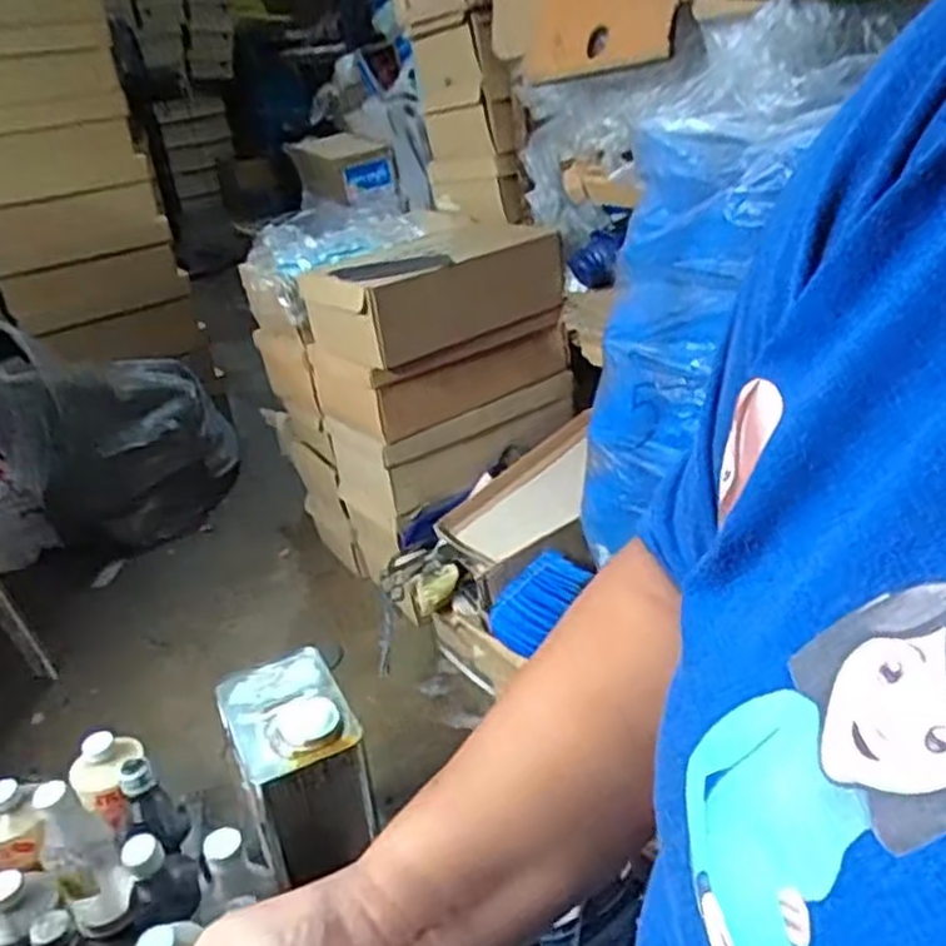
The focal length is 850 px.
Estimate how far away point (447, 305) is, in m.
1.086
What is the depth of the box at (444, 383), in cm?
118.7
